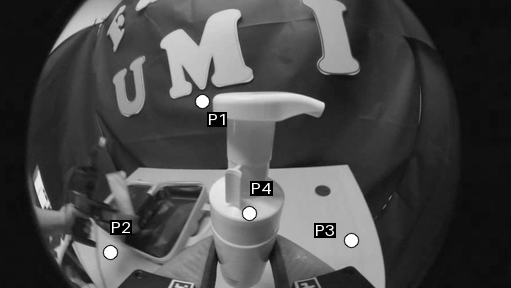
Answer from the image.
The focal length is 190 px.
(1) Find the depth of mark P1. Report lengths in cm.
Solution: 69.3 cm.
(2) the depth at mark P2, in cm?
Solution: 36.4 cm.
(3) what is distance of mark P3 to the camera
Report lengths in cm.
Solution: 36.7 cm.
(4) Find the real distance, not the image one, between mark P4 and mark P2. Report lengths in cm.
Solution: 65.2 cm.
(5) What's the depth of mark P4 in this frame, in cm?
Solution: 8.4 cm.
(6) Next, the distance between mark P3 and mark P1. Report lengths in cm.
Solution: 71.6 cm.
